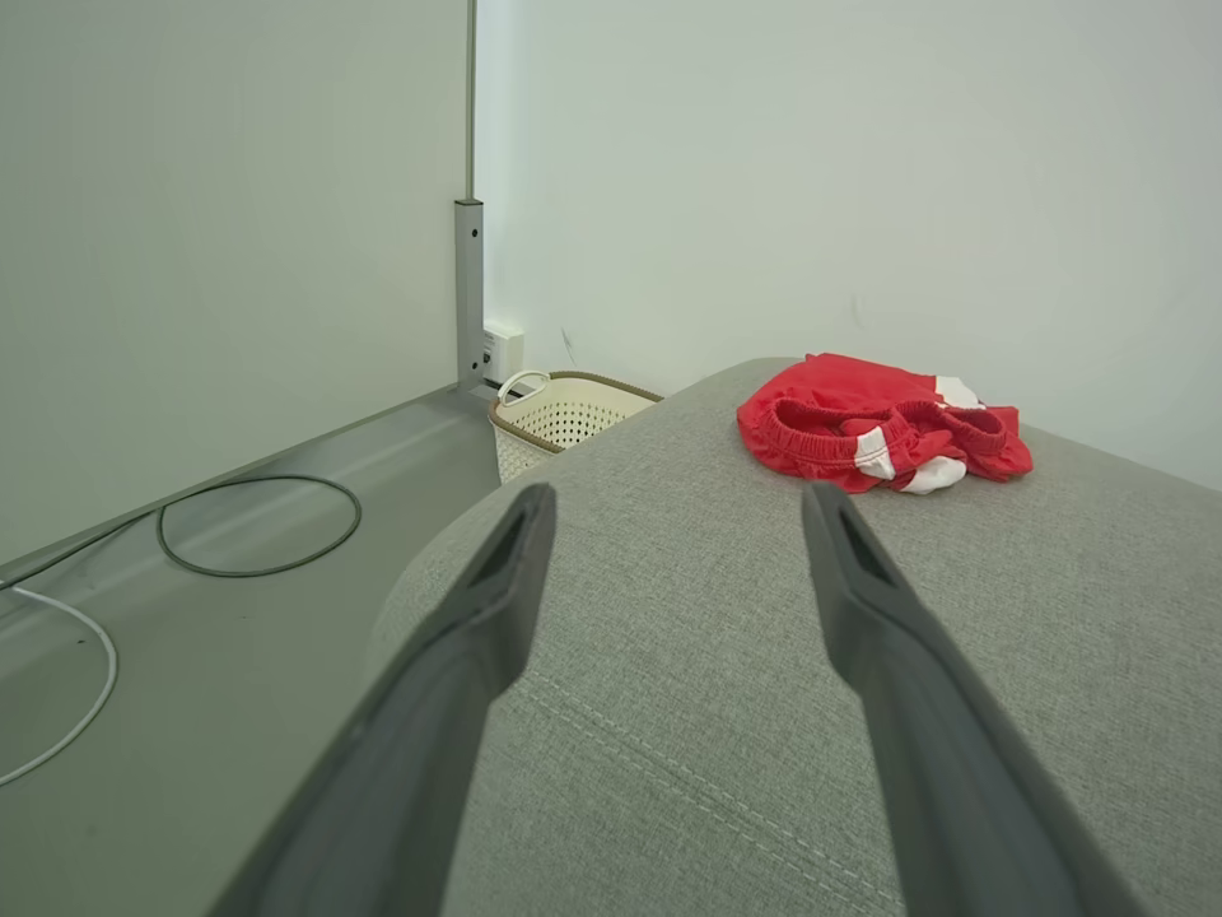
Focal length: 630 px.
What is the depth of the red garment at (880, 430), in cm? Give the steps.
True size ≈ 19.0 cm
Opposite edges: (744, 403), (1031, 460)
Size in pixels = √((1031 - 744)² + (460 - 403)²) = 293 px
Distance = focal length · true size / size in pixels = 630 · 19.0 / 293 = 40.9 cm
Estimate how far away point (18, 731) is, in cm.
51.1
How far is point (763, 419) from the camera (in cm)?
38.1
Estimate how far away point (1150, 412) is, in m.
0.62
